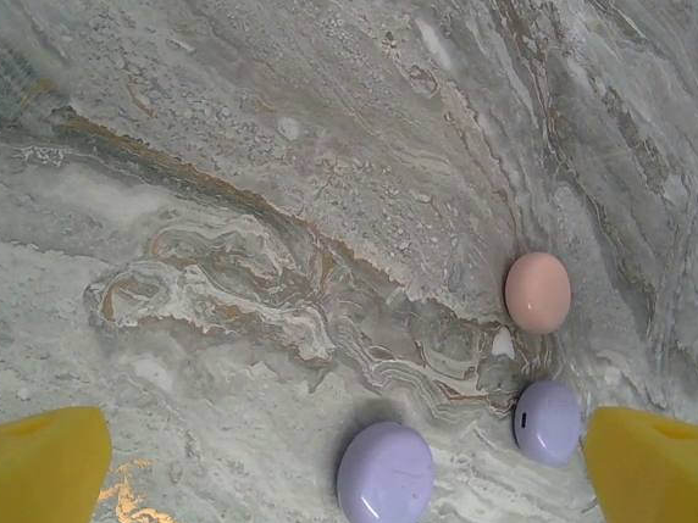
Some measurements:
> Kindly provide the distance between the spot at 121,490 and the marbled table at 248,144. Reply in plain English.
A string stretched from the spot at 121,490 to the marbled table at 248,144 would measure 13.7 cm.
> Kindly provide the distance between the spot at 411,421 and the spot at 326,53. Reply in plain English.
A string stretched from the spot at 411,421 to the spot at 326,53 would measure 18.4 cm.
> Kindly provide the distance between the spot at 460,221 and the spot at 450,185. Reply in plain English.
A string stretched from the spot at 460,221 to the spot at 450,185 would measure 2.1 cm.
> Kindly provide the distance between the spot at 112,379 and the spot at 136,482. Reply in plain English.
A string stretched from the spot at 112,379 to the spot at 136,482 would measure 3.7 cm.
